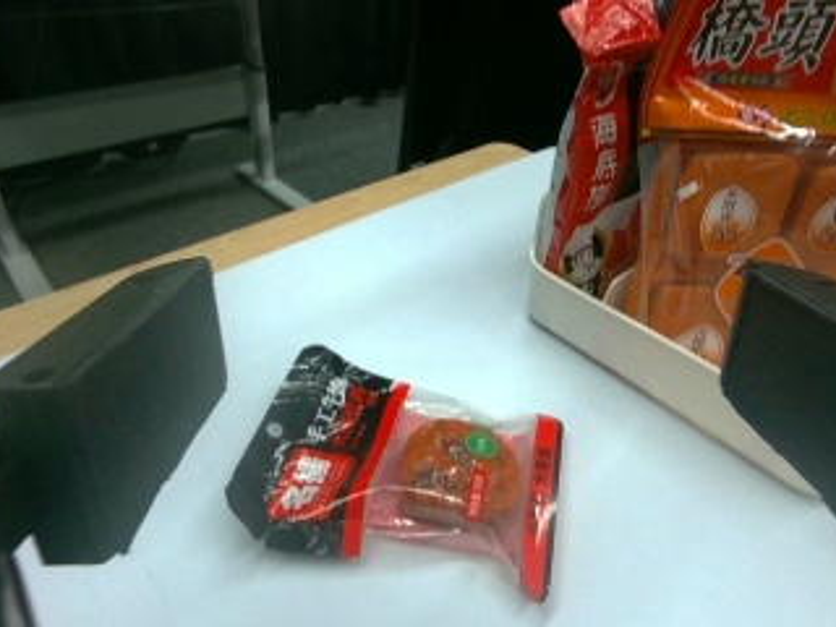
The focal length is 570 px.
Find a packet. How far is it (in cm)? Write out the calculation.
Pixel: (374, 458)
Endpoints: (254, 439), (554, 499)
Span in pixels = √((554 - 254)² + (499 - 439)²) = 306 px
Actual span ≈ 15.1 cm
Depth = focal length × actual span / span in pixels = 570 × 15.1 / 306 = 28.1 cm
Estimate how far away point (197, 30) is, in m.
1.873
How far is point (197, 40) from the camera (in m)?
1.887
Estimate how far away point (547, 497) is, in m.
0.274
